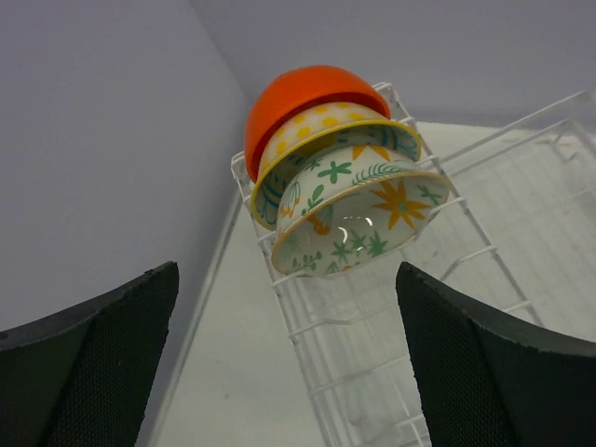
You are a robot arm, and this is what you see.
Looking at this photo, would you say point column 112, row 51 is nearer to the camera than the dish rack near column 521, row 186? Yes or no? Yes.
